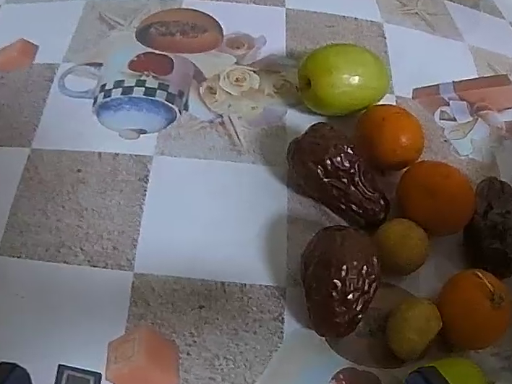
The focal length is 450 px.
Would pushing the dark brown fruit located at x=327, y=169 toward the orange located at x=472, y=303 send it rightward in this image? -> Yes.
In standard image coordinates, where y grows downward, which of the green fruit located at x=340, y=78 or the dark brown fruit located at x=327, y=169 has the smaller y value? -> The green fruit.
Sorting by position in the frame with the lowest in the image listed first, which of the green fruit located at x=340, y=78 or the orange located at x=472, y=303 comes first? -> The orange.
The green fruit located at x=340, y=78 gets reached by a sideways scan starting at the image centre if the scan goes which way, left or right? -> Right.
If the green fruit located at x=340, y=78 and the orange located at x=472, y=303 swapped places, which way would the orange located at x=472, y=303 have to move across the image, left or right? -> Left.
